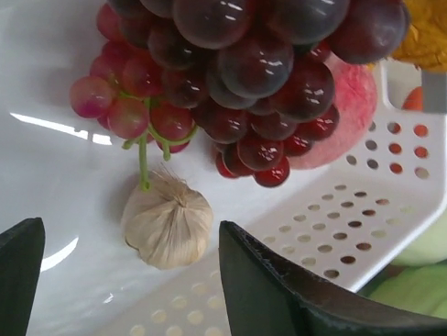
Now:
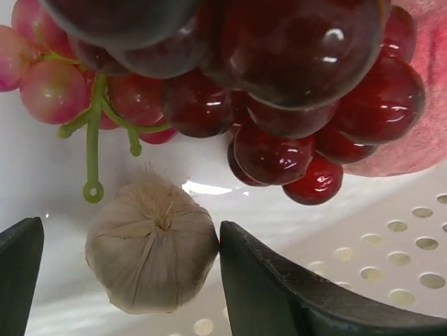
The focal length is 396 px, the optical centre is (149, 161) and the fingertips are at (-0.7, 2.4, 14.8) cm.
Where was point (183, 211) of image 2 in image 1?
[192, 194]
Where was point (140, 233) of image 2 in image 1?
[166, 211]
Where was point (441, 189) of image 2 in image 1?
[337, 181]
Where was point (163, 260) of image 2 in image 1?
[181, 229]
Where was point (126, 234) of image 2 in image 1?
[156, 212]
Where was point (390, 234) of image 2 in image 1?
[310, 213]
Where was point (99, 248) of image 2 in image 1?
[135, 224]
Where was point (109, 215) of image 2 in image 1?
[140, 201]
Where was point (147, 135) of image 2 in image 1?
[173, 147]
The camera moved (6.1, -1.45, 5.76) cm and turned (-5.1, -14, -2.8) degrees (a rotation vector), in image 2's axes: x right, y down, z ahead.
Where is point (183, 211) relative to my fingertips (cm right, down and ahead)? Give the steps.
Same point in image 1: (192, 194)
Lens distortion: small
With the camera's turn undone = (192, 194) rotated by (5.1, 14, 2.8) degrees = (293, 164)
Parallax in x = 293 - 183 = 110 px
Pixels from centre = 293 - 149 = 144 px
Depth = (focal length × move right - pixels from centre × move ahead) / parallax = (396 × 6.1 - 144 × 5.76) / 110 = (2415.6 - 829.44) / 110 = 1586.16 / 110 = 14.4 cm
Right of the camera = (x - centre x) × depth / focal length = (183 - 149) × 14.4 / 396 = 1.2 cm
Down from the camera = (y - centre y) × depth / focal length = (211 - 161) × 14.4 / 396 = 1.8 cm
Offset = (right, down, depth) - fingertips = (1.2, 1.8, 14.4) - (-0.7, 2.4, 14.8) = (1.9, -0.6, -0.4) cm
Between the fingers? yes
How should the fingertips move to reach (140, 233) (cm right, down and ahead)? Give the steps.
Same point in image 1: (166, 211)
Lens distortion: small
With the camera's turn undone = (166, 211) rotated by (5.1, 14, 2.8) degrees = (264, 180)
Parallax in x = 264 - 140 = 124 px
Pixels from centre = 264 - 149 = 115 px
Depth = (focal length × move right - pixels from centre × move ahead) / parallax = (396 × 6.1 - 115 × 5.76) / 124 = (2415.6 - 662.4) / 124 = 1753.2 / 124 = 14.1 cm
Right of the camera = (x - centre x) × depth / focal length = (140 - 149) × 14.1 / 396 = -0.3 cm
Down from the camera = (y - centre y) × depth / focal length = (233 - 161) × 14.1 / 396 = 2.6 cm
Offset = (right, down, depth) - fingertips = (-0.3, 2.6, 14.1) - (-0.7, 2.4, 14.8) = (0.4, 0.2, -0.7) cm
Between the fingers? yes
